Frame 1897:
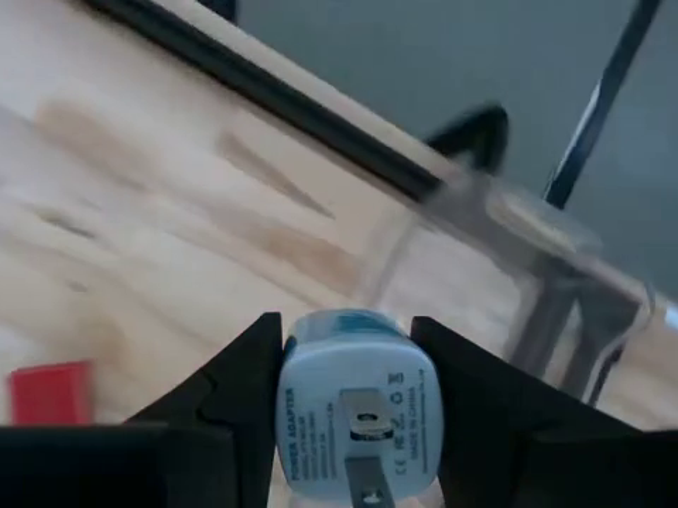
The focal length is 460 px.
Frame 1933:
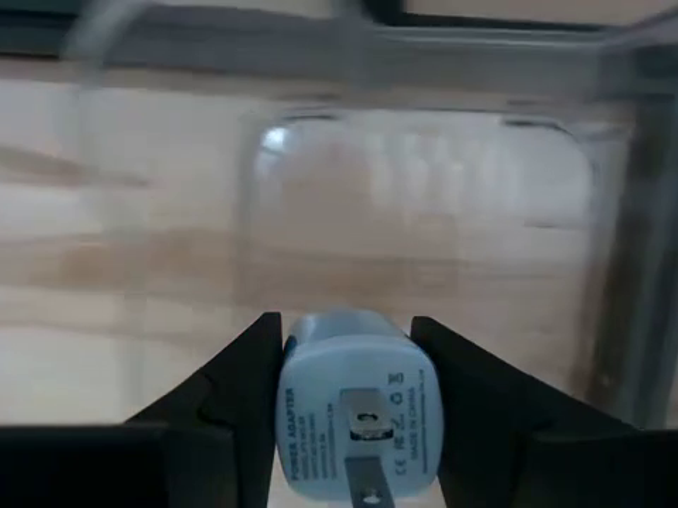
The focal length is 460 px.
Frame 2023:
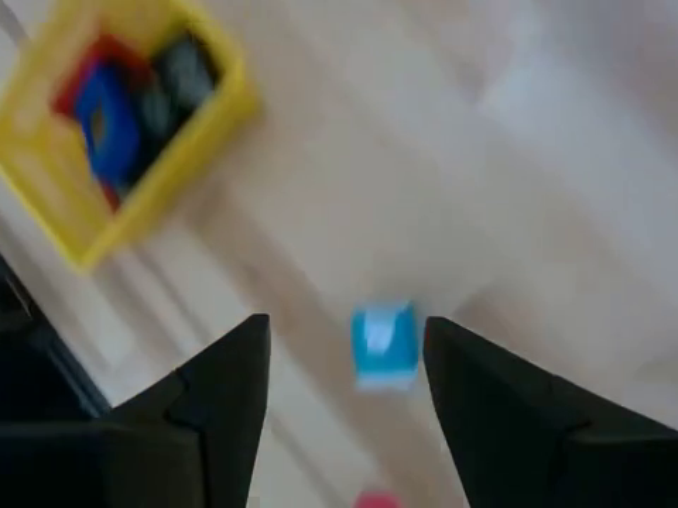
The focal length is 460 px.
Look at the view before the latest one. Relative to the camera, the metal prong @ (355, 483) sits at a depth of 2.9 inches.
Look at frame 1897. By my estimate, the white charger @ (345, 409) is 3.0 inches from the camera.
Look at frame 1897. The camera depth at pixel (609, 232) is 43.6 inches.
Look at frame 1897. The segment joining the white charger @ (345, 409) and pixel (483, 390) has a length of 0.9 inches.
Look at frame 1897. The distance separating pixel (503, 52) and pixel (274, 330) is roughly 45.3 inches.
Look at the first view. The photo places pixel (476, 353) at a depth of 3.3 inches.
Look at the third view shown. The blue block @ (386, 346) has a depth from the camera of 9.0 inches.
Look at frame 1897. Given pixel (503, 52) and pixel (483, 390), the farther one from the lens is pixel (503, 52).
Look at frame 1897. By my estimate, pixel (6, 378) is 11.5 inches from the camera.
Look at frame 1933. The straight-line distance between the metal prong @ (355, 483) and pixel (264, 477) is 0.6 inches.
